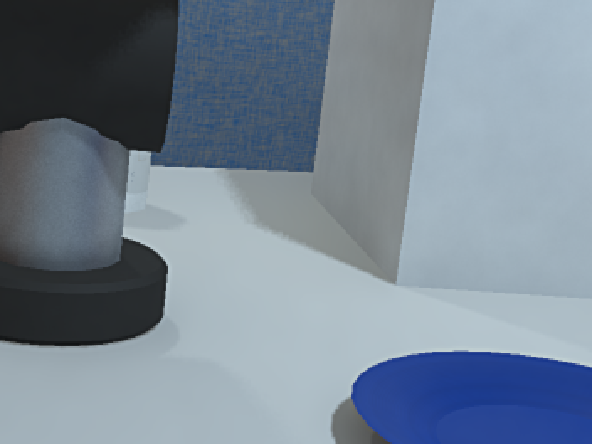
Question: Report the depth value at the plate at column 565, row 434. (in cm) Answer in a sentence.
Answer: The plate at column 565, row 434 has a depth from the camera of 62.9 cm.

Question: What's the camera's distance to the point at column 155, row 14 (cm)? Answer in a sentence.
Answer: The point at column 155, row 14 sits 66.2 cm from the camera.

Question: What's the z-distance of the point at column 468, row 357 from the camera (cm)? Answer in a sentence.
Answer: From where the picture was taken, the point at column 468, row 357 is about 68.8 cm away.

Question: Does the point at column 367, row 68 lie farther from the camera than the point at column 116, row 51?
Answer: yes

Question: Pick the farther one: the point at column 206, row 197 or the point at column 103, row 4. Answer in a sentence.
Answer: Comparing the point at column 206, row 197 with the point at column 103, row 4, the object at greater depth is the point at column 206, row 197.

